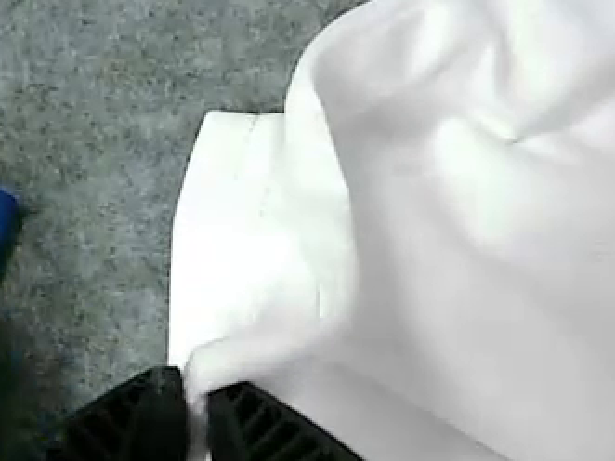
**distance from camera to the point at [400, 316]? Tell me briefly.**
It's about 18.1 cm away.

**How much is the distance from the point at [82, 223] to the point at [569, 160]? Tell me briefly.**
They're about 12.0 cm apart.

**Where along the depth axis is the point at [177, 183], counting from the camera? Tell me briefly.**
It's about 21.8 cm away.

